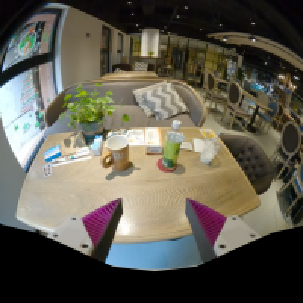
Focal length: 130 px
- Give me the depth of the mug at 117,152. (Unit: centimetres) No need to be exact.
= 47
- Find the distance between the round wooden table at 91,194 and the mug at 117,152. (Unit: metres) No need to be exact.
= 0.19
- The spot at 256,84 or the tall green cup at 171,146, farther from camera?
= spot at 256,84
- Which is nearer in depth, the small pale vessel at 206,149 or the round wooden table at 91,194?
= round wooden table
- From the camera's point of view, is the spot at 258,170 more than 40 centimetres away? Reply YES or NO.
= YES
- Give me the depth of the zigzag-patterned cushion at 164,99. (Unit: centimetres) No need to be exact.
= 135
